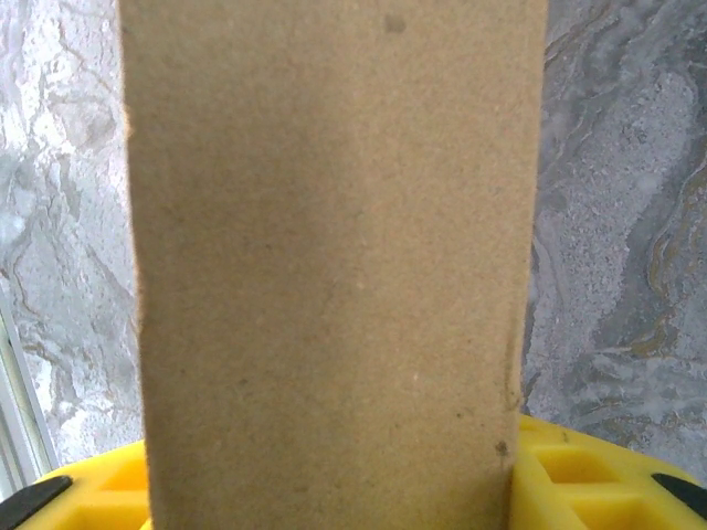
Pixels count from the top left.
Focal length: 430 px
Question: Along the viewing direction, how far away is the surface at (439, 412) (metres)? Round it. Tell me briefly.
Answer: About 0.06 meters.

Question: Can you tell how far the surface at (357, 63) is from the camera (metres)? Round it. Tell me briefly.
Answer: About 0.05 meters.

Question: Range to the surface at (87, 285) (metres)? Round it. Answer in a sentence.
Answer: The camera is 0.24 meters from the surface at (87, 285).

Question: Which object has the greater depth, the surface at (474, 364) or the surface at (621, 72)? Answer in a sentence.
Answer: The surface at (621, 72) is deeper.

